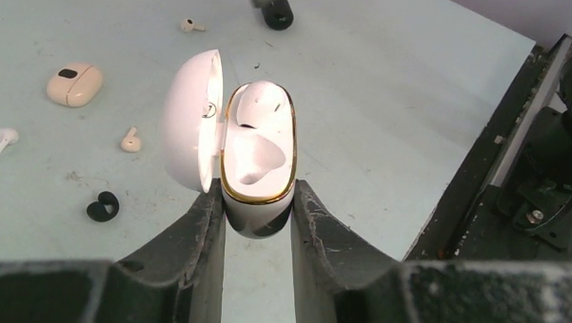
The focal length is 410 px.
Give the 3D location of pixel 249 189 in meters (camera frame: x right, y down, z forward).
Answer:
(-0.010, 0.008, 0.116)

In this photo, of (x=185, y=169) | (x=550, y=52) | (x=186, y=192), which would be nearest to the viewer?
(x=185, y=169)

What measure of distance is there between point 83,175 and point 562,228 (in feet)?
1.469

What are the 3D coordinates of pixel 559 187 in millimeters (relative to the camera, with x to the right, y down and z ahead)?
(273, 26, 420)

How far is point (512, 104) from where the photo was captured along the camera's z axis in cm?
53.0

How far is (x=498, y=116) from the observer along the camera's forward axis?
51.0 cm

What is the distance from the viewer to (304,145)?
0.425 metres

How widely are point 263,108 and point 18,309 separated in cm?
10.4

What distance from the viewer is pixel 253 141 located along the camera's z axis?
0.413 feet

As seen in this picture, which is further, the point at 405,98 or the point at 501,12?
the point at 501,12

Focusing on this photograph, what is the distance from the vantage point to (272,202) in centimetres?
11.6

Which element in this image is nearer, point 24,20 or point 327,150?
point 327,150

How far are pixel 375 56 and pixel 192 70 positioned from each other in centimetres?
45.6

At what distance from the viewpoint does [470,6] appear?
0.698 metres

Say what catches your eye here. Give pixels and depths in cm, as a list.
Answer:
- open white charging case (255, 158): 12.3 cm
- white earbud (261, 104): 13.1 cm

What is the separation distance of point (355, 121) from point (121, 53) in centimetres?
28.1

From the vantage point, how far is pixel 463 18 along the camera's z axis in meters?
0.634

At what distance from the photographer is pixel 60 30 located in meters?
0.468
